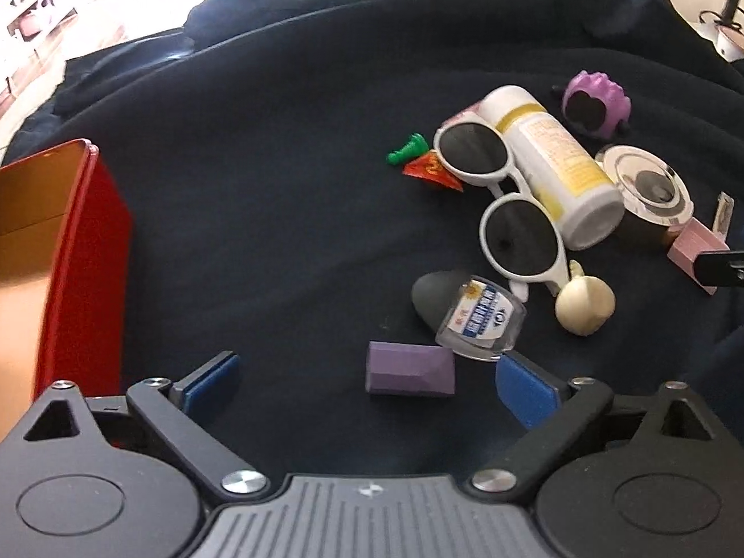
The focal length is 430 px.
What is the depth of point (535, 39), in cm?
35.2
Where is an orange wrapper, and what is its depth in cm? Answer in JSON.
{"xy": [426, 166], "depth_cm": 23.4}
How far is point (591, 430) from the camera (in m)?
0.073
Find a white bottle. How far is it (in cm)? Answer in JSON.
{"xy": [584, 205], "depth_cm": 19.3}
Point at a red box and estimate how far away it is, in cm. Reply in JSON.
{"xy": [21, 253], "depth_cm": 22.1}
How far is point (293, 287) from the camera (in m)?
0.212
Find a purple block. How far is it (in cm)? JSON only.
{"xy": [397, 369], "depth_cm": 17.0}
